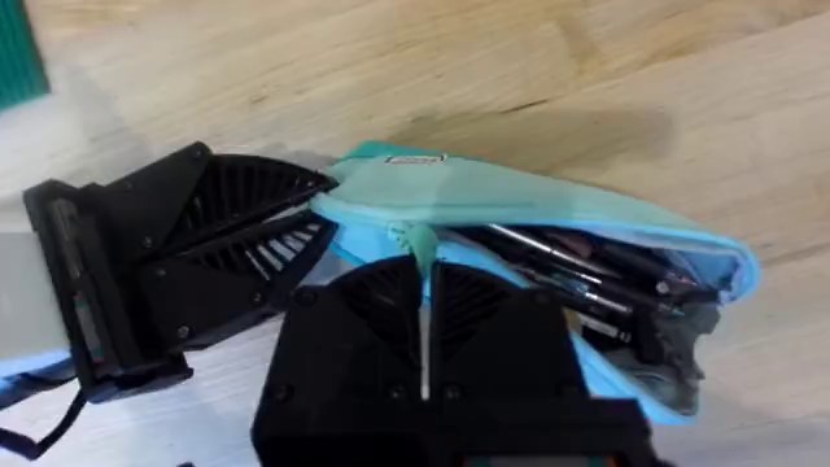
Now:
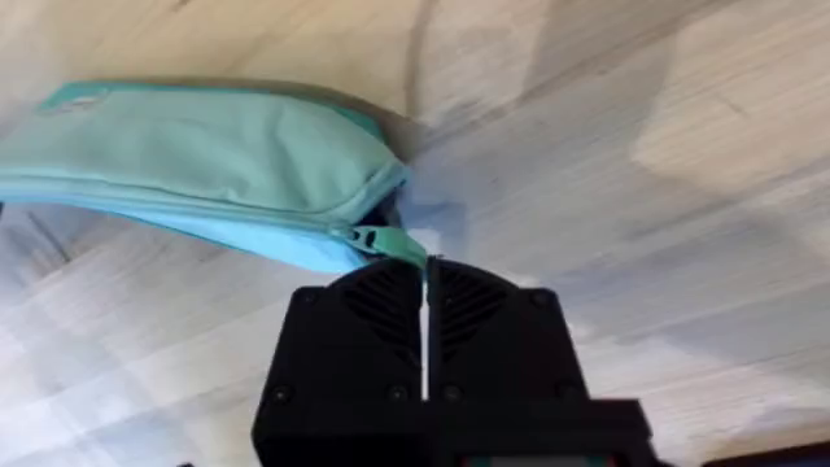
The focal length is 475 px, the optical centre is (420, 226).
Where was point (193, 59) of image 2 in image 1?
[518, 157]
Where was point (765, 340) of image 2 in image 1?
out of view
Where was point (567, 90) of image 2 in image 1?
out of view
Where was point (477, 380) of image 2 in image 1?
on the gripper
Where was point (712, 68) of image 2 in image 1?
out of view
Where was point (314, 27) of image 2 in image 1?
[644, 157]
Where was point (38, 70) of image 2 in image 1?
[347, 132]
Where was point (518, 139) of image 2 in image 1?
[805, 284]
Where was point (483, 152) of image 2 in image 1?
[771, 290]
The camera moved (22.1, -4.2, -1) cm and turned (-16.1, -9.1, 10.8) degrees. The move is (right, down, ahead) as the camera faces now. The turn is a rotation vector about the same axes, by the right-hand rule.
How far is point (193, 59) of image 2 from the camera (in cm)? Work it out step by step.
In image 1: (518, 157)
Lens distortion: small
Without the rotation = (518, 157) rotated by (16.1, 9.1, -10.8) degrees = (583, -24)
Parallax in x = 583 - 193 = 390 px
Pixels from centre = 583 - 420 = 163 px
Depth = (focal length * move right - pixels from centre * move ahead) / parallax = (475 * 22.1 - 163 * (-1)) / 390 = (10497.5 - (-163)) / 390 = 10660.5 / 390 = 27.3 cm
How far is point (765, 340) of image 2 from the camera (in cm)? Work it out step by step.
In image 1: out of view, so can't triangulate
Depth: about 25.9 cm
